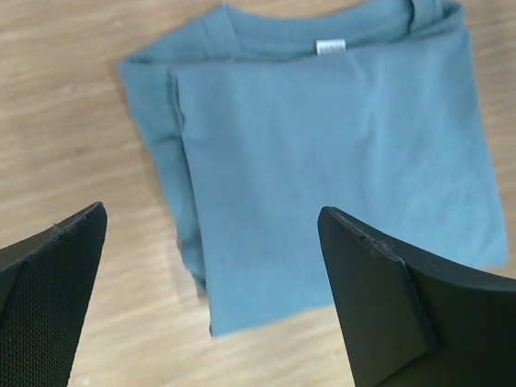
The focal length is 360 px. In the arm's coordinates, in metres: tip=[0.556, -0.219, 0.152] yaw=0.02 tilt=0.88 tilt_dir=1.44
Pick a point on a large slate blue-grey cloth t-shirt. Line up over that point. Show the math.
Large slate blue-grey cloth t-shirt: pixel (272, 120)
Going straight down, the gripper lands at: (192, 194)
Gap right in the picture ≈ 0.056 m
Gap up in the picture ≈ 0.051 m
Picture right, in the arm's axes = (cos(yaw), sin(yaw)) = (cos(0.02), sin(0.02)) = (1.000, 0.020)
Picture up, in the arm's axes = (-sin(yaw), cos(yaw)) = (-0.020, 1.000)
Move = gap right * picture right + gap up * picture up = 0.056 * (1.000, 0.020) + 0.051 * (-0.020, 1.000) = (0.055, 0.052) m
New position = tip + move = (0.556, -0.219) + (0.055, 0.052) = (0.611, -0.167) m
Length of the move = sqrt(0.055^2 + 0.052^2) = 0.076 m
Lined up already (within 0.02 m)? 0.076 >= 0.02, so no
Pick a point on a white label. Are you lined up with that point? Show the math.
White label: pixel (325, 47)
Going straight down, the gripper lands at: (192, 194)
Gap right in the picture ≈ 0.106 m
Gap up in the picture ≈ 0.111 m
Picture right, in the arm's axes = (cos(yaw), sin(yaw)) = (cos(0.02), sin(0.02)) = (1.000, 0.020)
Picture up, in the arm's axes = (-sin(yaw), cos(yaw)) = (-0.020, 1.000)
Move = gap right * picture right + gap up * picture up = 0.106 * (1.000, 0.020) + 0.111 * (-0.020, 1.000) = (0.104, 0.113) m
New position = tip + move = (0.556, -0.219) + (0.104, 0.113) = (0.660, -0.106) m
Length of the move = sqrt(0.104^2 + 0.113^2) = 0.154 m
Lined up (within 0.02 m)? 0.154 >= 0.02, so no
